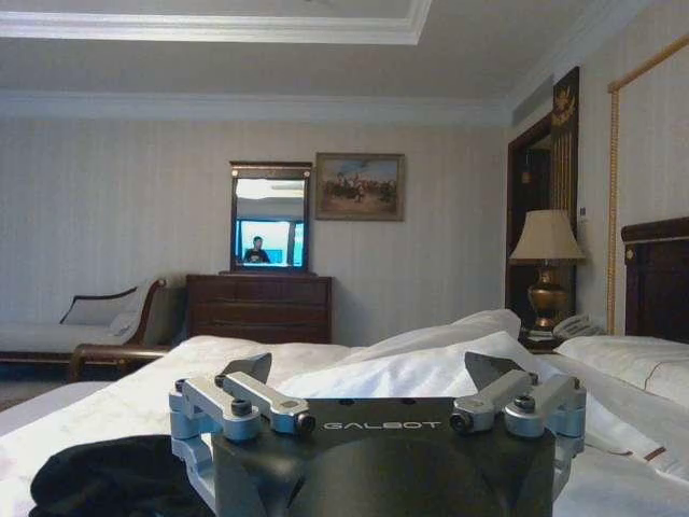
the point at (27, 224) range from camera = 12.5 feet
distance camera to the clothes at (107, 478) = 1.8 feet
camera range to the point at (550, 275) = 8.3 feet
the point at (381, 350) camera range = 2.5 feet
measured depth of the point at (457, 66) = 10.4 feet
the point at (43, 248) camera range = 12.5 feet
